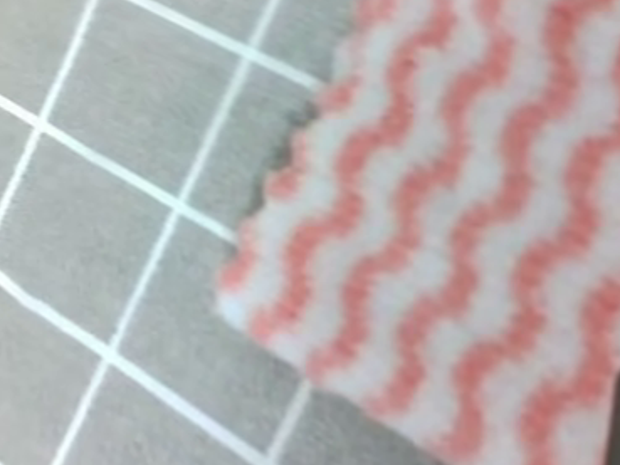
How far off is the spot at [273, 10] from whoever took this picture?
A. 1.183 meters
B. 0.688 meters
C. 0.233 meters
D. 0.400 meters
C
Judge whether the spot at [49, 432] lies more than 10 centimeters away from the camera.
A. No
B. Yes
B
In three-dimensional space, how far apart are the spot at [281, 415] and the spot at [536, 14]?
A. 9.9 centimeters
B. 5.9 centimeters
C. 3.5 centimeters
A
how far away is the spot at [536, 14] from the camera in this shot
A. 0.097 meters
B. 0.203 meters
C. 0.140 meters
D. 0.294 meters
B
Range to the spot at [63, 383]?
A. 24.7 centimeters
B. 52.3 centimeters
A
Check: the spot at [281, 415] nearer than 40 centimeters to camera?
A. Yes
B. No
A
